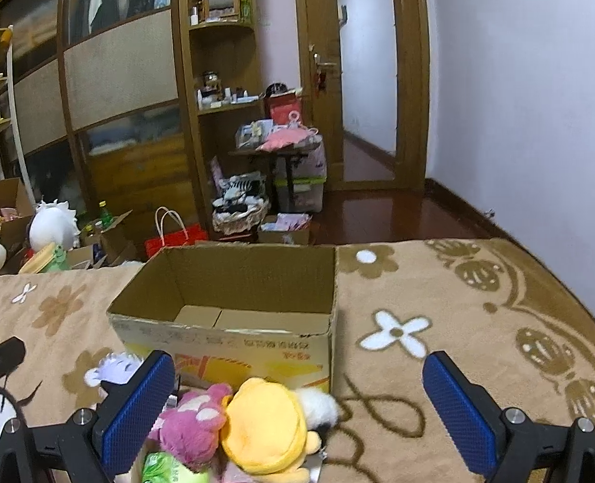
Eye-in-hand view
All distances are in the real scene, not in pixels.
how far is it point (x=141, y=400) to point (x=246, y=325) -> 32.4 cm
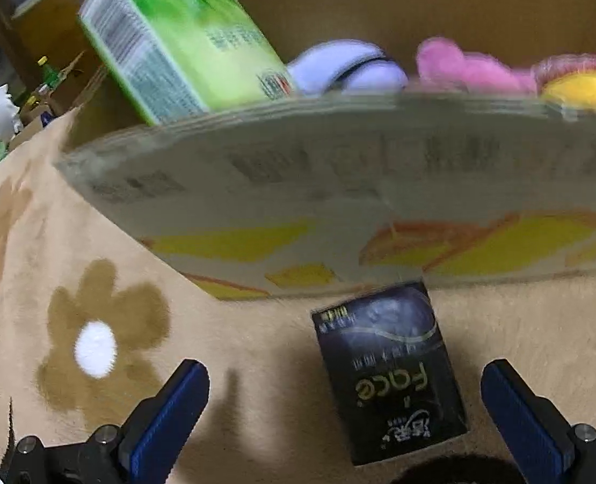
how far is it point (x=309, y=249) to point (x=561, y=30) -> 20.9 cm
